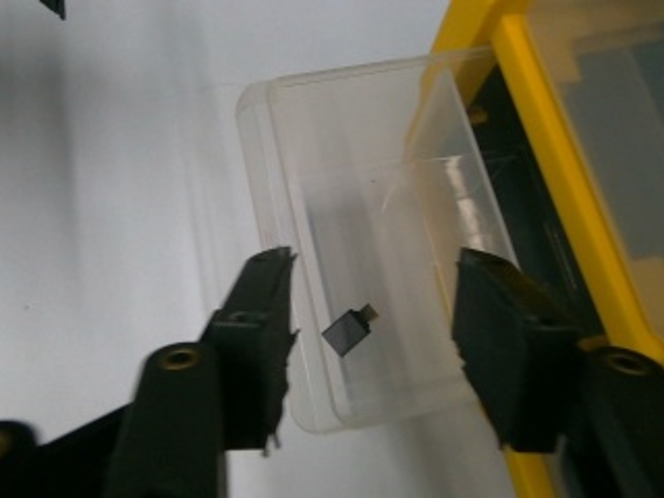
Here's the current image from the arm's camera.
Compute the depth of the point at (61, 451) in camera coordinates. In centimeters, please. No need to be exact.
6 cm
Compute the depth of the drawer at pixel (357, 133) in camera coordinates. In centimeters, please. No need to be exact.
20 cm
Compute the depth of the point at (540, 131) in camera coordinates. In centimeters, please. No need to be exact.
14 cm
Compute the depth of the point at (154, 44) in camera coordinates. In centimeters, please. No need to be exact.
28 cm
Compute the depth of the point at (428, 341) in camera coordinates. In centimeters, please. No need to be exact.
24 cm
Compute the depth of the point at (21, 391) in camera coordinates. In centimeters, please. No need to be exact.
22 cm
